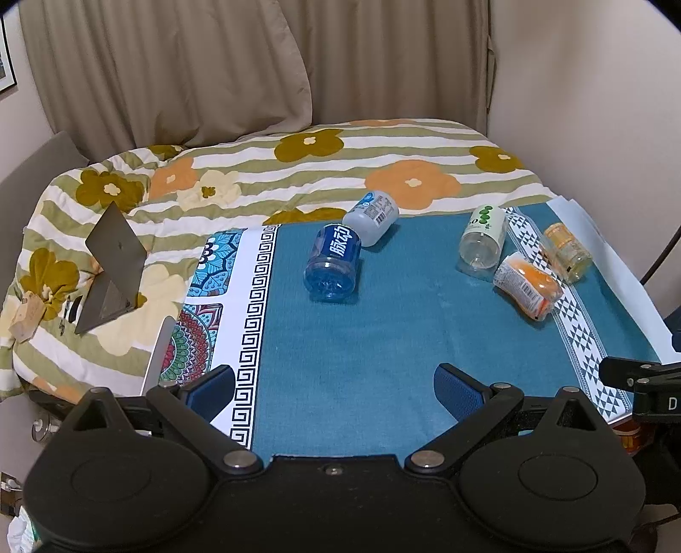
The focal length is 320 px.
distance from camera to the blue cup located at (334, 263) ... 37.6 centimeters
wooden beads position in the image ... not found
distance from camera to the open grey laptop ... 62.1 centimeters
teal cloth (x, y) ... (383, 332)
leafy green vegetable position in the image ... not found
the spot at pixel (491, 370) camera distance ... 32.7 centimeters
